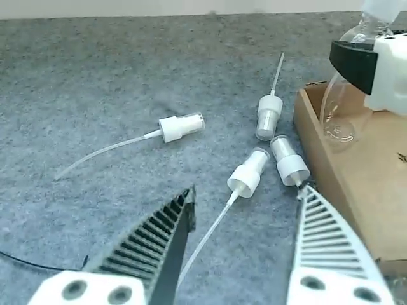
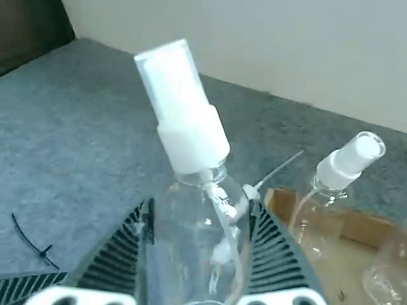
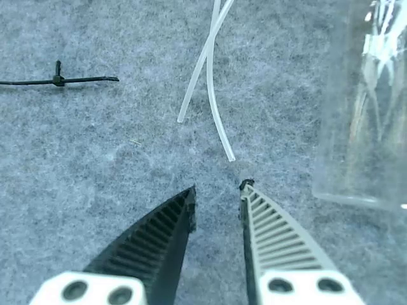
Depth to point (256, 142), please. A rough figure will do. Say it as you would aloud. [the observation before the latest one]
Thirty-seven centimetres.

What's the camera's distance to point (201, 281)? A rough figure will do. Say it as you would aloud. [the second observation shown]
Twelve centimetres.

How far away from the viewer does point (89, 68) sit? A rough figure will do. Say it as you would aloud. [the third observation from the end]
Thirty-five centimetres.

